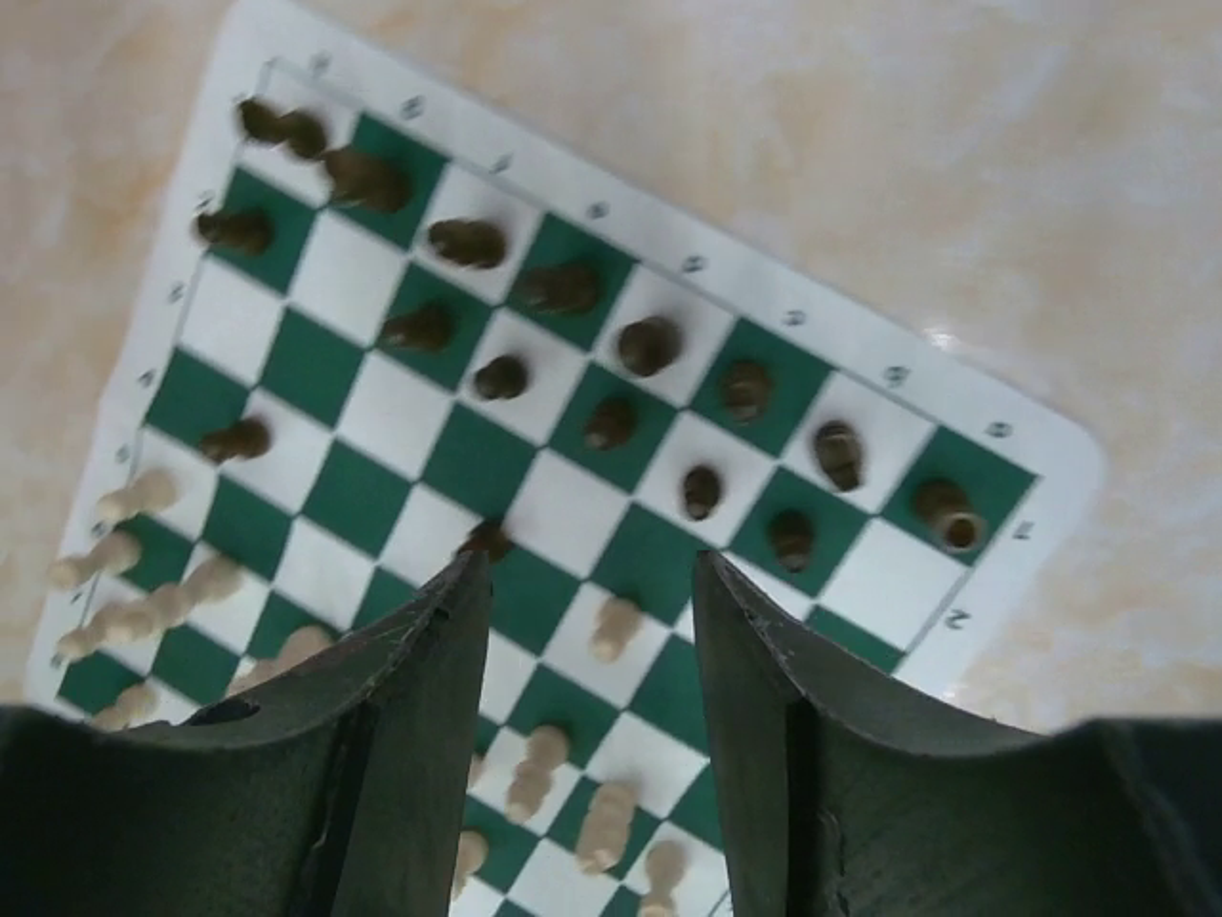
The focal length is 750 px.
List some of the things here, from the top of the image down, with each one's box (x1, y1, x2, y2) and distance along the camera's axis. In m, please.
green white chessboard: [27, 0, 1104, 917], 0.263 m
dark brown chess piece: [237, 97, 327, 160], 0.251 m
dark brown chess piece: [323, 145, 411, 214], 0.231 m
dark brown chess piece: [195, 208, 275, 256], 0.262 m
dark brown chess piece: [428, 220, 508, 269], 0.229 m
dark brown chess piece: [514, 262, 600, 315], 0.234 m
dark brown chess piece: [378, 302, 454, 353], 0.256 m
dark brown chess piece: [617, 317, 682, 376], 0.210 m
dark brown chess piece: [474, 355, 529, 399], 0.252 m
dark brown chess piece: [720, 359, 773, 424], 0.216 m
dark brown chess piece: [582, 395, 636, 451], 0.243 m
dark brown chess piece: [199, 416, 271, 464], 0.279 m
dark brown chess piece: [813, 420, 863, 491], 0.217 m
dark brown chess piece: [682, 464, 722, 522], 0.241 m
dark brown chess piece: [768, 510, 815, 573], 0.242 m
light wooden chess piece: [48, 531, 141, 590], 0.306 m
light wooden chess piece: [506, 726, 569, 823], 0.288 m
light wooden chess piece: [577, 781, 638, 875], 0.266 m
light wooden chess piece: [638, 841, 687, 917], 0.296 m

